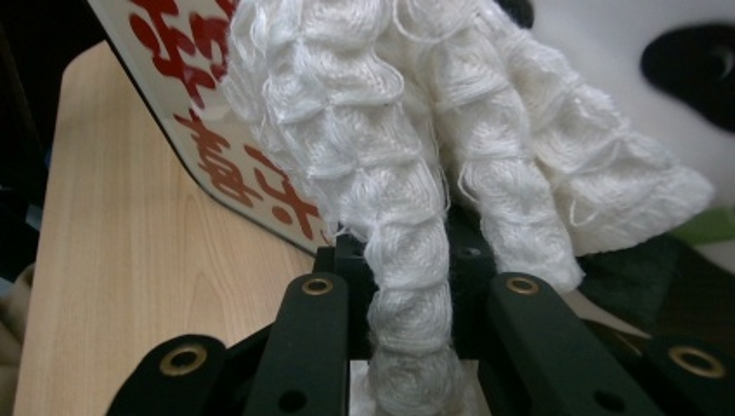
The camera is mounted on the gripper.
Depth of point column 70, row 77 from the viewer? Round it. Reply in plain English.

Its depth is about 38 cm.

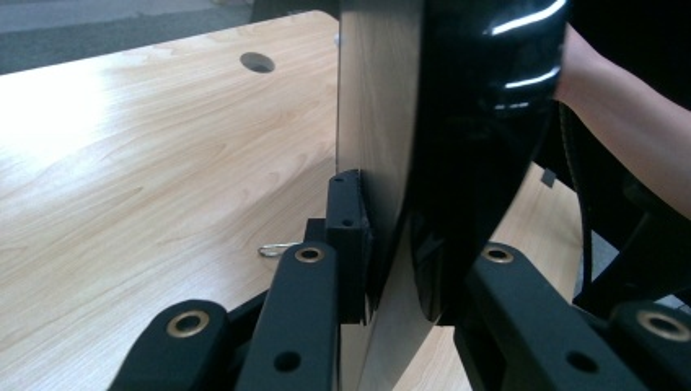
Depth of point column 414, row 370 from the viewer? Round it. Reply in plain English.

Its depth is about 30 cm.

